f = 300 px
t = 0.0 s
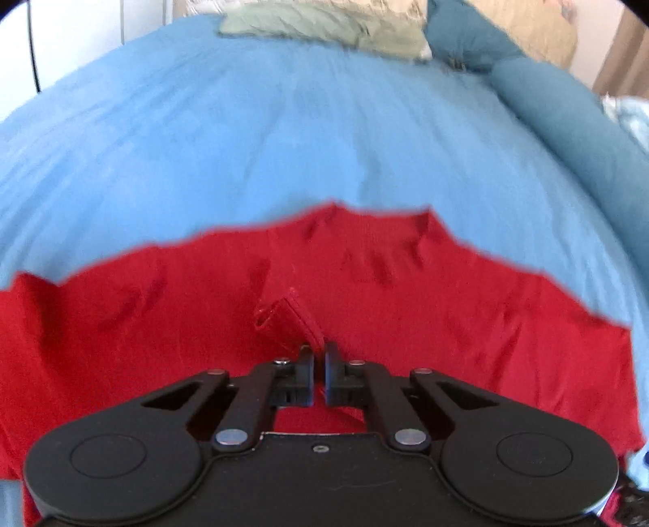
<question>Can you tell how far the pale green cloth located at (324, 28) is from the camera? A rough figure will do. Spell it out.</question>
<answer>sixty-three centimetres</answer>
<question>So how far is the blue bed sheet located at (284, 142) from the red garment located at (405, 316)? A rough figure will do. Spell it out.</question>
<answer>twenty-one centimetres</answer>
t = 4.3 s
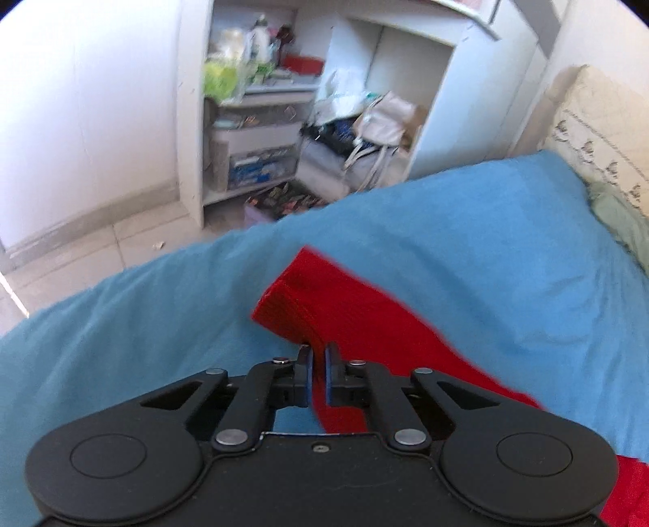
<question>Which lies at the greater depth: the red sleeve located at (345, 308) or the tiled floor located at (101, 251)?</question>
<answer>the tiled floor</answer>
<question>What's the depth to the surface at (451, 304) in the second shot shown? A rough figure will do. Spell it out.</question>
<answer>twenty-five centimetres</answer>
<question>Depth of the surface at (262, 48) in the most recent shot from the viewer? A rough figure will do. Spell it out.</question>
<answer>fifty-eight centimetres</answer>
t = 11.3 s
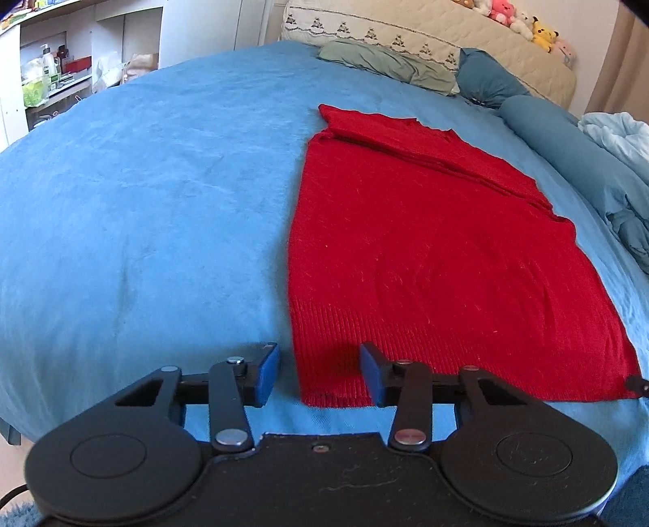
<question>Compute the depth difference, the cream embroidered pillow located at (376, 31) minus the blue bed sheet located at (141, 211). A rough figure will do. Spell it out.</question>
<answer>ninety-eight centimetres</answer>
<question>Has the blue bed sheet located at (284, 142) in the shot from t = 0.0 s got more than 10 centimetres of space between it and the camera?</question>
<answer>yes</answer>
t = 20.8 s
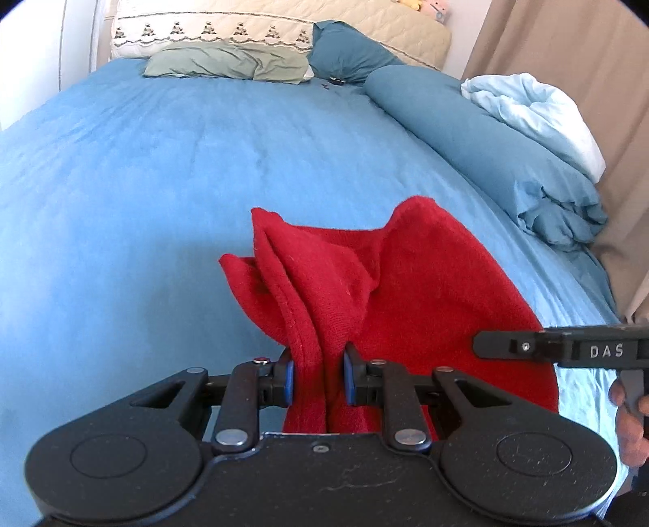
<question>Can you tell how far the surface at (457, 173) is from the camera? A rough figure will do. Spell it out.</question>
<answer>sixty-two centimetres</answer>
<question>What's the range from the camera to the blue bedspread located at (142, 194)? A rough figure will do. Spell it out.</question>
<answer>thirty-one centimetres</answer>
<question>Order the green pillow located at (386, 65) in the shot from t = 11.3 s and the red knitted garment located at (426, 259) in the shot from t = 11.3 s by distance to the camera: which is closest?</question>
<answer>the red knitted garment</answer>
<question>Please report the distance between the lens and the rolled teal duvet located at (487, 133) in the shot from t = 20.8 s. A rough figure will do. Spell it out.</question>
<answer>fifty-six centimetres</answer>
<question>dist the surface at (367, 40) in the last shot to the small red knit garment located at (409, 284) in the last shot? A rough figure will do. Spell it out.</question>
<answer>one hundred forty-six centimetres</answer>
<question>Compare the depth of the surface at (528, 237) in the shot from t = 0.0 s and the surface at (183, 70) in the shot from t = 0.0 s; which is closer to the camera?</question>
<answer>the surface at (528, 237) in the shot from t = 0.0 s</answer>
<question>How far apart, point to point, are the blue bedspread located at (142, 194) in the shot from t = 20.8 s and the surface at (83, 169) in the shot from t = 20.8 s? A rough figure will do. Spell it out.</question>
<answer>fifteen centimetres</answer>
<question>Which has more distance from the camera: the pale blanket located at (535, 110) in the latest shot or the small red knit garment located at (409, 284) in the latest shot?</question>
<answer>the pale blanket</answer>
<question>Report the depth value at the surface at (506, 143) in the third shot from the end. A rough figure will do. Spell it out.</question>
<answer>one hundred nine centimetres</answer>
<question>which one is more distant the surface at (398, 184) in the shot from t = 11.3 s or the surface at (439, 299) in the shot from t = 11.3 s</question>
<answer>the surface at (398, 184) in the shot from t = 11.3 s</answer>
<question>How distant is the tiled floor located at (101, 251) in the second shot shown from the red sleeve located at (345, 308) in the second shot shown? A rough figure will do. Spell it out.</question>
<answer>ninety-one centimetres</answer>
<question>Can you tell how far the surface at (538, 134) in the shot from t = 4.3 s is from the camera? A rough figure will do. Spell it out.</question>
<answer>one hundred six centimetres</answer>
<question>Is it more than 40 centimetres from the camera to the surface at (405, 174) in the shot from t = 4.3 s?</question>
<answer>yes</answer>
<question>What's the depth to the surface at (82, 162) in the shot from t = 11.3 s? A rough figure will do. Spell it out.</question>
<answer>twenty-three centimetres</answer>
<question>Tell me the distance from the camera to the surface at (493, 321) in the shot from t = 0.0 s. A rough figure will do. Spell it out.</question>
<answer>twenty centimetres</answer>
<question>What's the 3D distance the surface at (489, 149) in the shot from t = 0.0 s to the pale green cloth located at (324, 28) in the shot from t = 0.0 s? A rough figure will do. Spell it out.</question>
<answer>sixty-two centimetres</answer>
